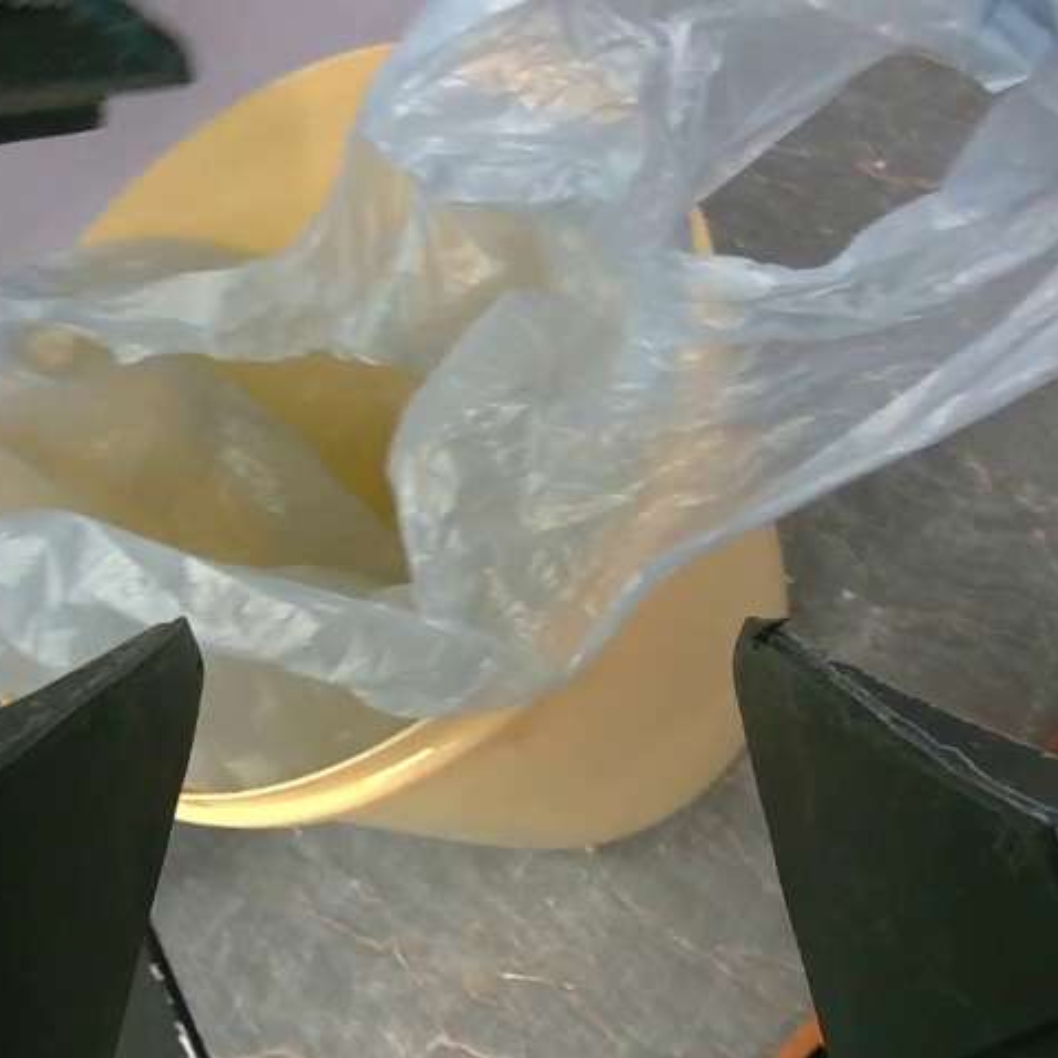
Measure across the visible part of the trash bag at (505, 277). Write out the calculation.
Real size ≈ 11.1 cm
Endpoints: (380, 74), (682, 565)
Apparent size = √((682 − 380)² + (565 − 74)²) = 576 px
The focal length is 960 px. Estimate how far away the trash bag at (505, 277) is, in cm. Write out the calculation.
Depth = focal length × real size ÷ apparent size = 960 × 11.1 ÷ 576 = 18.5 cm
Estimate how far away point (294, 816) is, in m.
0.216
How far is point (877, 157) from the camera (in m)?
0.489
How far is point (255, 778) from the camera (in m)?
0.226
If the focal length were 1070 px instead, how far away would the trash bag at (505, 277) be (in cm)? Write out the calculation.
Depth = focal length × real size ÷ apparent size = 1070 × 11.1 ÷ 576 = 20.6 cm
